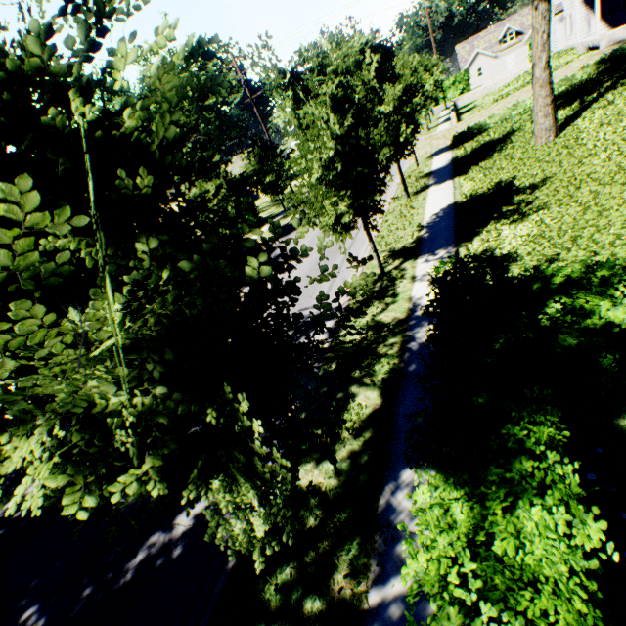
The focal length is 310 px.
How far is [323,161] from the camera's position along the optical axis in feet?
24.7

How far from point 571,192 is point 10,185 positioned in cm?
1174

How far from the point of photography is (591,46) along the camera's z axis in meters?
25.7

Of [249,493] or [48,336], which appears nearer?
[48,336]

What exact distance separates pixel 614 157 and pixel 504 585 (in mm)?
11901

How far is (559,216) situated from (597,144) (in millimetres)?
4950

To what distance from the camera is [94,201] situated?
1819 millimetres

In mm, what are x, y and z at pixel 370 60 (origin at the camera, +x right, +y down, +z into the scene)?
(2249, -9940, 12305)

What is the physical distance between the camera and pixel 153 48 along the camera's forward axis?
222 cm

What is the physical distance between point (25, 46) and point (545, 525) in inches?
186

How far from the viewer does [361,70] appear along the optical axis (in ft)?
42.6

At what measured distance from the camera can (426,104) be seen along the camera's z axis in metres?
18.6

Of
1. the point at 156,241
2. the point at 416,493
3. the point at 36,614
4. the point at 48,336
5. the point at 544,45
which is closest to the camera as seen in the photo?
the point at 48,336

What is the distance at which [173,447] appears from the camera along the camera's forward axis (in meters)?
1.57

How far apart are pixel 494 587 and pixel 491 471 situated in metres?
0.73

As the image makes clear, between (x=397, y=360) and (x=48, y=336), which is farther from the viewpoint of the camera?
(x=397, y=360)

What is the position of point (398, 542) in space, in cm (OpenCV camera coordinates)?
(105, 281, 383)

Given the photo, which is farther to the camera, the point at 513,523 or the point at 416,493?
the point at 416,493

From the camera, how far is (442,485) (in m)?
2.56

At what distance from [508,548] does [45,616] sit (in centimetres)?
727

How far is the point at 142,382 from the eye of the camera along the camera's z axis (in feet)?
6.14

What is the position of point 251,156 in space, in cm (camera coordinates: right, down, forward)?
(-471, -1211, 2414)

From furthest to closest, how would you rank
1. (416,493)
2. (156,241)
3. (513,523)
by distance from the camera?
1. (416,493)
2. (513,523)
3. (156,241)
